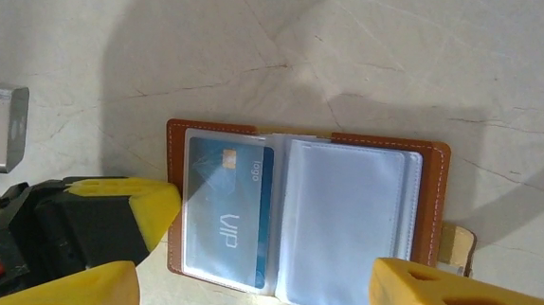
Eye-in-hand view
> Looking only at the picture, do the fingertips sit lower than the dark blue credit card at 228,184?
yes
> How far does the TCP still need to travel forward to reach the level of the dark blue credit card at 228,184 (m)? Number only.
0.116
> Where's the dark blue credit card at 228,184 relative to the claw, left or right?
left
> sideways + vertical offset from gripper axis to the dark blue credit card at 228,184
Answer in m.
left: 0.013 and down: 0.046
